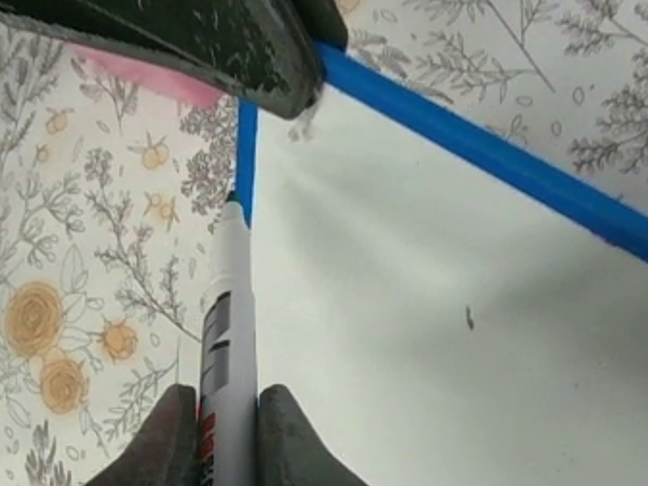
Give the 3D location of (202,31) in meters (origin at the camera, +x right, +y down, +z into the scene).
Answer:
(-0.026, -0.045, 0.178)

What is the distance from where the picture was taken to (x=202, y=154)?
1.325 ft

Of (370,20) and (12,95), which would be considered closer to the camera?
(370,20)

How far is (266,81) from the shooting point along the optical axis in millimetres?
178

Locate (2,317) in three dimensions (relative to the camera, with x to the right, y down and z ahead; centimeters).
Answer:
(-17.1, 4.0, 42.6)

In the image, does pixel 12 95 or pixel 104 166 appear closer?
pixel 104 166

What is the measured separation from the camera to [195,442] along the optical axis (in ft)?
0.393

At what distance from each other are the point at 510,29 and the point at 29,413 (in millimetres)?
290

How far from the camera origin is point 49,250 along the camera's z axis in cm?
42.5

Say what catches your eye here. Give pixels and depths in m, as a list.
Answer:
- white marker (224, 291): 0.159 m

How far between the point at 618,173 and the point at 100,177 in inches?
9.61

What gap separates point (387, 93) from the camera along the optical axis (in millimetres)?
176

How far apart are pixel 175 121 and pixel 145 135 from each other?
1.8cm

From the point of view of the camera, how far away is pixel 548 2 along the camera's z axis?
360mm

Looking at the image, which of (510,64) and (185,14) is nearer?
(185,14)

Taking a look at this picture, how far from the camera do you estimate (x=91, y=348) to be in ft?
1.318

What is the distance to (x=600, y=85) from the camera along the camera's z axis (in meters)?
0.345

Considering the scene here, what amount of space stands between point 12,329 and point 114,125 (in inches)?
4.71
